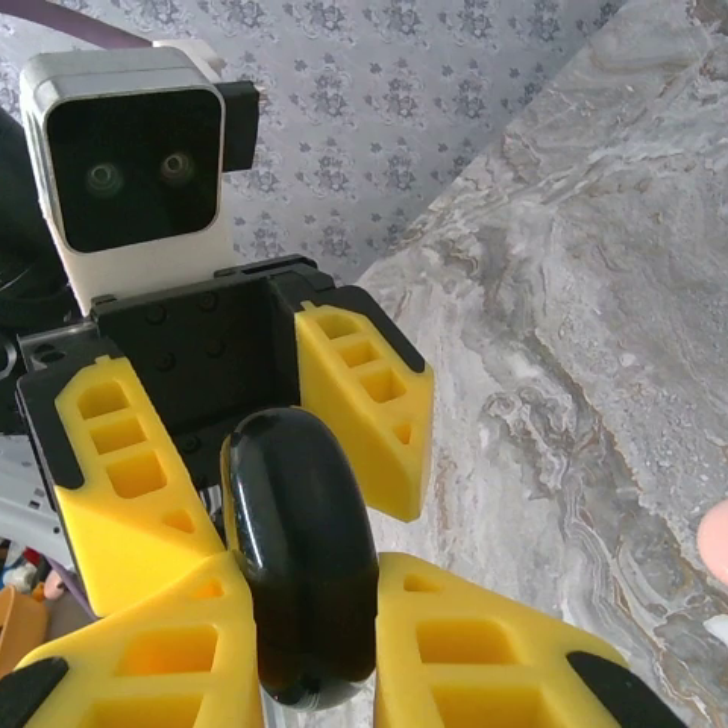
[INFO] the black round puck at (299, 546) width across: 19 millimetres
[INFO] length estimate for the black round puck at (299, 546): 40 millimetres
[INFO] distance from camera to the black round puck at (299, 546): 79 millimetres
